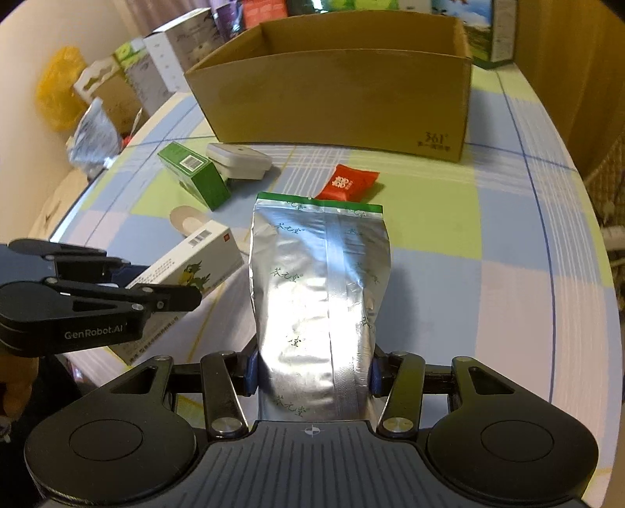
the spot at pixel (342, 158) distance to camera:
0.326 metres
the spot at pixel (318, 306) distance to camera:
0.117 metres
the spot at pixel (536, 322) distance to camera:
0.186 metres
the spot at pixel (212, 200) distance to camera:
0.313 metres
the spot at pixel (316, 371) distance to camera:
0.106 metres
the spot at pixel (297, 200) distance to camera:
0.158 metres
